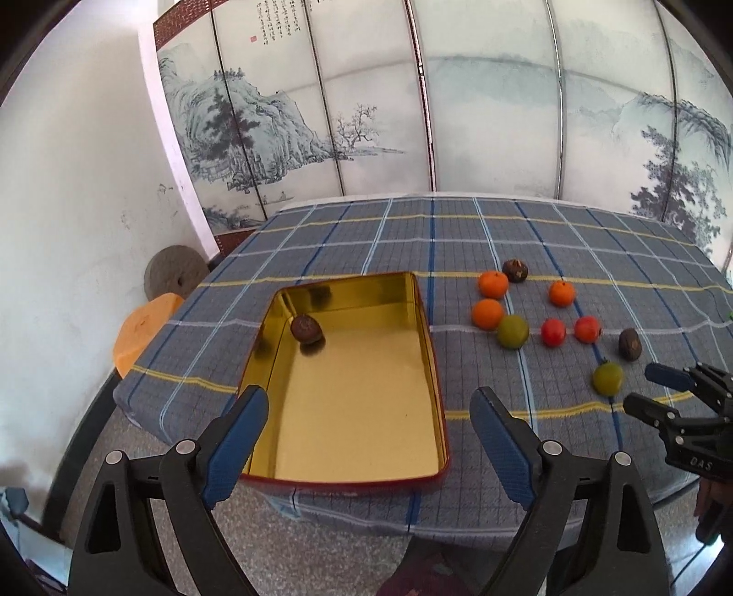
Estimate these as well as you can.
[request] Which object has the greater depth, point (317, 472) or the orange stool at pixel (142, 333)?
[reply] the orange stool at pixel (142, 333)
[request] Which is more close to camera, point (434, 342) or the painted folding screen at pixel (458, 115)?
[reply] point (434, 342)
[request] Is the grey round stone at pixel (174, 275) at less than 290 centimetres from the camera? (yes/no)
[reply] yes
